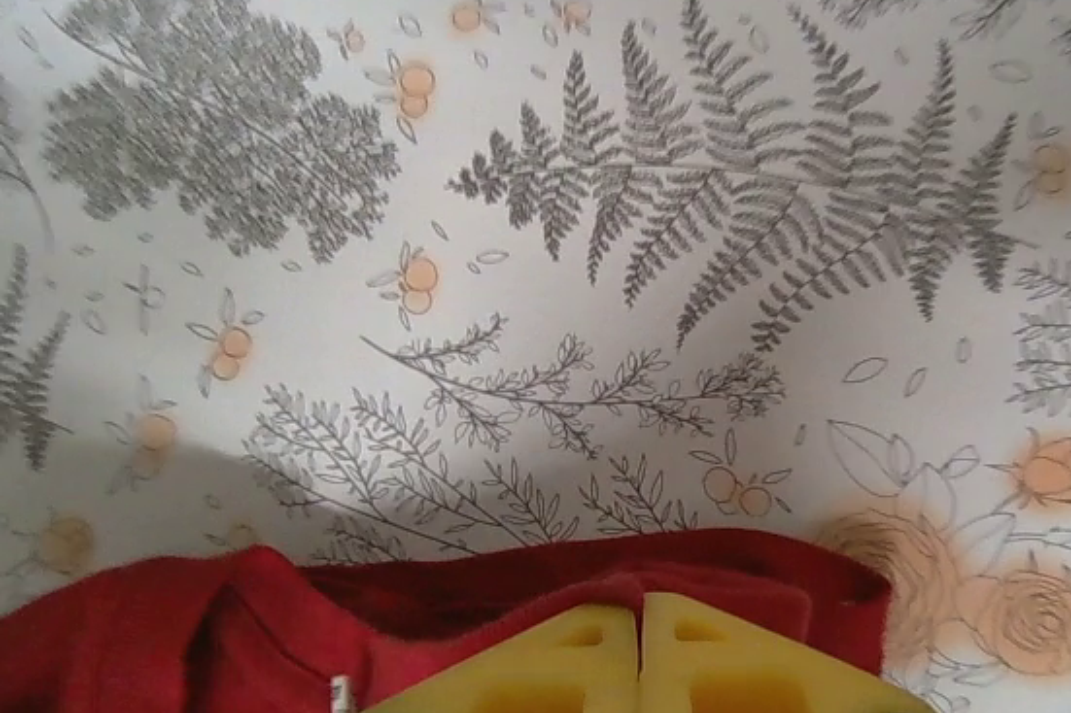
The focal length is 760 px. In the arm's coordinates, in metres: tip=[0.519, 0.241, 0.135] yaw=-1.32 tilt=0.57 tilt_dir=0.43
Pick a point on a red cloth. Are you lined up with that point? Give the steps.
Red cloth: at (166, 679)
Going straight down, the gripper lands at: (680, 527)
Offset right in the picture ~ -0.125 m
Offset up in the picture ~ -0.034 m
Picture right, in the arm's axes = (cos(yaw), sin(yaw)) = (cos(-1.32), sin(-1.32)) = (0.248, -0.969)
Picture up, in the arm's axes = (-sin(yaw), cos(yaw)) = (0.969, 0.248)
Move = offset right * picture right + offset up * picture up = -0.125 * (0.248, -0.969) + (-0.034) * (0.969, 0.248) = (-0.064, 0.113) m
Goal = tip + move = (0.519, 0.241) + (-0.064, 0.113) = (0.455, 0.354) m
Distance to move = sqrt((-0.064)**2 + 0.113**2) = 0.130 m
Lined up (within 0.02 m)? 0.130 >= 0.02, so no
